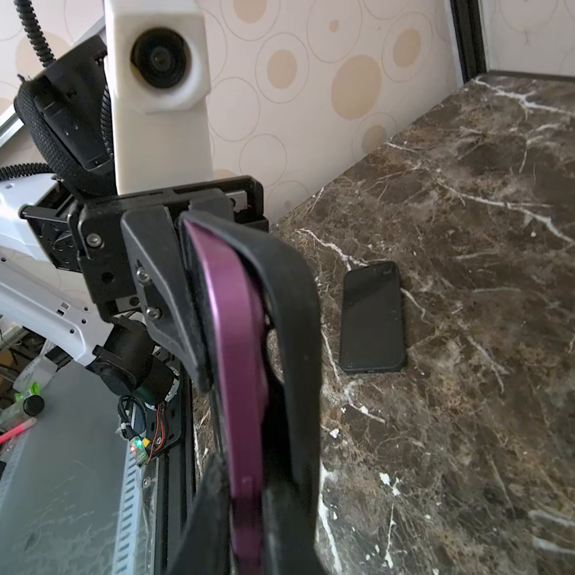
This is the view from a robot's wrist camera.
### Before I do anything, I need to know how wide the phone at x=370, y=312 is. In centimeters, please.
7 cm

